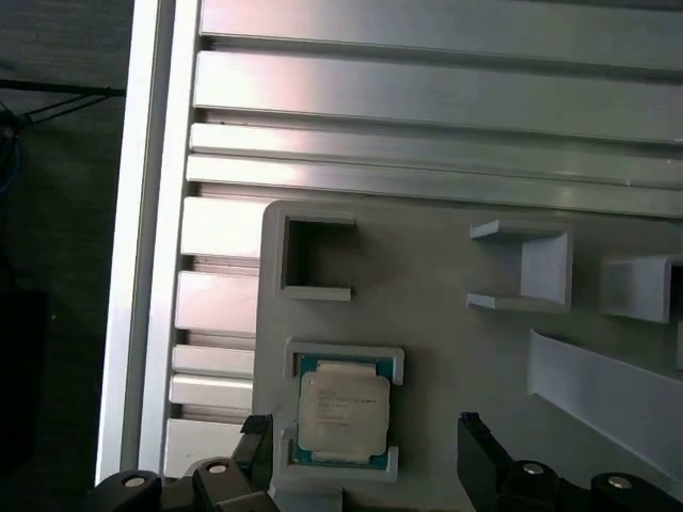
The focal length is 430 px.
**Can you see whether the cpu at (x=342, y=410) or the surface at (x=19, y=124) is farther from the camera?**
the surface at (x=19, y=124)

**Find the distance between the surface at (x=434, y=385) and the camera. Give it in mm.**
218 millimetres

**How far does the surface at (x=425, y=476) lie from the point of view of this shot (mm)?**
217 millimetres

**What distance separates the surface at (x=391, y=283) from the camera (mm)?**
219 millimetres

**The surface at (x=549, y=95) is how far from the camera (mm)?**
226 millimetres

